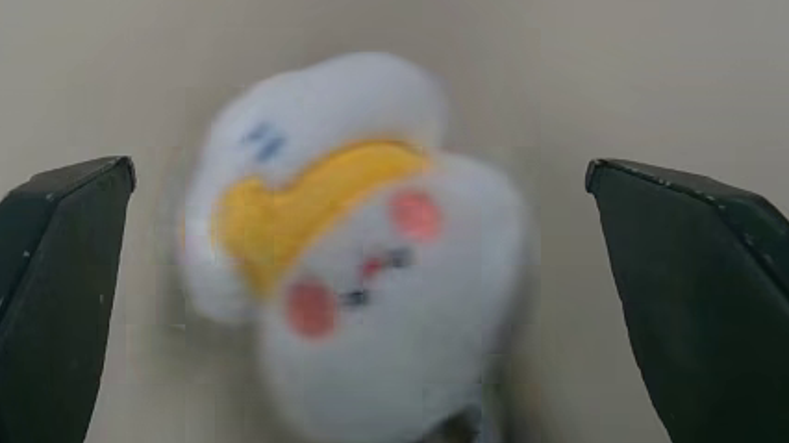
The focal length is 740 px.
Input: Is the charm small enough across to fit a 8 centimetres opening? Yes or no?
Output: Yes
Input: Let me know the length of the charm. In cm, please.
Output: 7.2
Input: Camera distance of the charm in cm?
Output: 10.8
